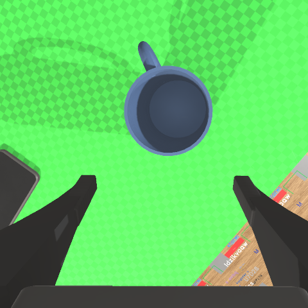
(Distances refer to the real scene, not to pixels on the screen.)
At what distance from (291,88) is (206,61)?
0.356ft

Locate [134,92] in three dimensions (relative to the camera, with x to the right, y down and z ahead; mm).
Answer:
(-18, -57, 240)

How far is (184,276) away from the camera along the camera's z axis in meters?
0.38

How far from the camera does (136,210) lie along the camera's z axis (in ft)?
1.23

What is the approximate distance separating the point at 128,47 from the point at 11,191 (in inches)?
10.50

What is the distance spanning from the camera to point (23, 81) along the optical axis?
0.37 m

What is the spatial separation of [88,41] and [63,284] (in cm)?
36.3

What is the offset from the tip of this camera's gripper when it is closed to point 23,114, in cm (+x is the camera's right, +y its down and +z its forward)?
(-18.9, -7.1, 23.8)

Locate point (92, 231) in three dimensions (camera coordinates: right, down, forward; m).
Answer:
(-0.091, 0.115, 0.392)

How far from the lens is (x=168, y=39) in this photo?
0.32m

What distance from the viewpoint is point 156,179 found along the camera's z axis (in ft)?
1.18

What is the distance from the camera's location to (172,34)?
0.32 metres

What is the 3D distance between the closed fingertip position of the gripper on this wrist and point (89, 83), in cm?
25.6

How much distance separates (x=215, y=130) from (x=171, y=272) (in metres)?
0.22

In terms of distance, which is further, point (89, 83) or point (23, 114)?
point (23, 114)

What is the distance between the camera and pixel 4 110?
1.244 ft

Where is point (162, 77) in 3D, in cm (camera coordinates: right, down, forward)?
(0.9, -8.1, 27.7)

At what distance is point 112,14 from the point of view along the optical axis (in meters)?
0.33

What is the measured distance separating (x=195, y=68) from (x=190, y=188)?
0.517 ft

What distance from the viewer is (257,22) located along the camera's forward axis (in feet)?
0.99

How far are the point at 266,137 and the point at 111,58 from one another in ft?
0.73
